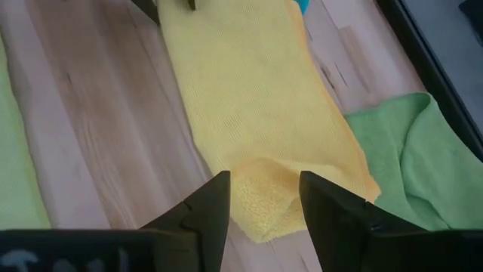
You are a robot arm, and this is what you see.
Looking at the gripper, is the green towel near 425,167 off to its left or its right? right
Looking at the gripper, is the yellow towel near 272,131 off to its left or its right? right
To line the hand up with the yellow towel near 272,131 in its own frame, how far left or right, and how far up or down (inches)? right: 0.7 inches; down: 0.8 inches
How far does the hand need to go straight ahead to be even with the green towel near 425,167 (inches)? approximately 6.1 inches
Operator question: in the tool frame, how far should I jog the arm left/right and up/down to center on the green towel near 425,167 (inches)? right: 7.9 inches; down: 3.0 inches
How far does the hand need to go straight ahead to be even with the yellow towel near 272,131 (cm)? approximately 12.5 centimetres
